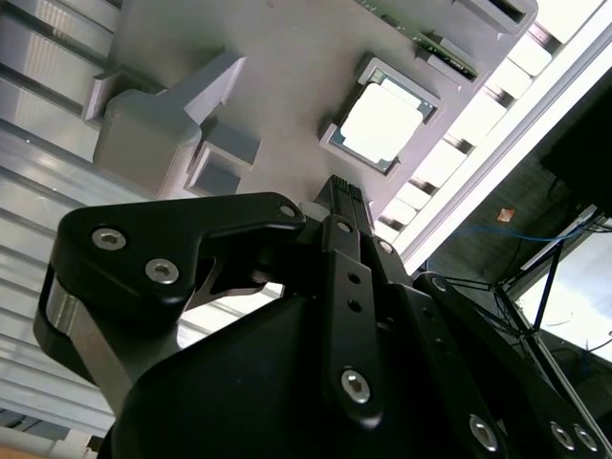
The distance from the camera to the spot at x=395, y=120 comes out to 0.243m.
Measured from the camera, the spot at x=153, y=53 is 0.238m away.
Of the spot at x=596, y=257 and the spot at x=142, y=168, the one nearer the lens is the spot at x=142, y=168.
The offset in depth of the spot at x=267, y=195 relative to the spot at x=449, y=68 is -0.099m.
